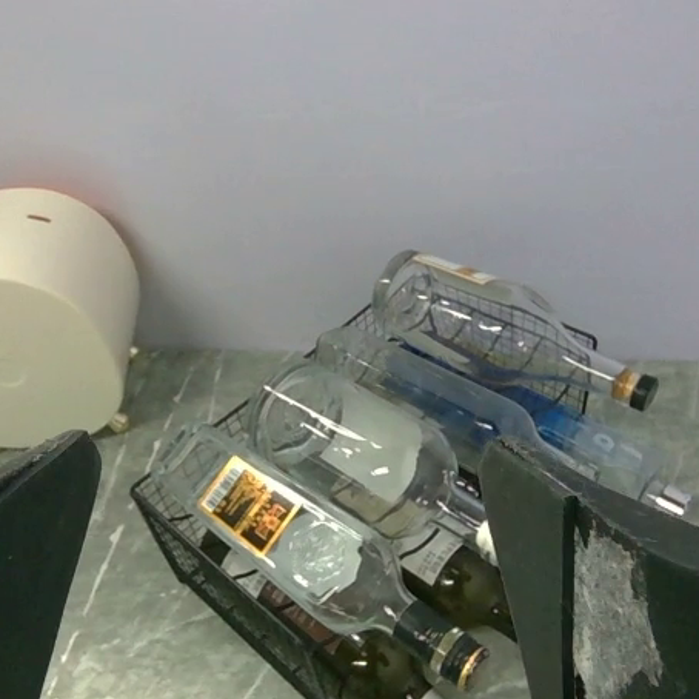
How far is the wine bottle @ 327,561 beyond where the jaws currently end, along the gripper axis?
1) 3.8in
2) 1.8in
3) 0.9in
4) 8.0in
1
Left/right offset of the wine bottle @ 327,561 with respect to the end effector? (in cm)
Right by 1.4cm
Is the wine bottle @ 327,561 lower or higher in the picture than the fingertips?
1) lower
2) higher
1
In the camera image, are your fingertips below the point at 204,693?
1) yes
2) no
2
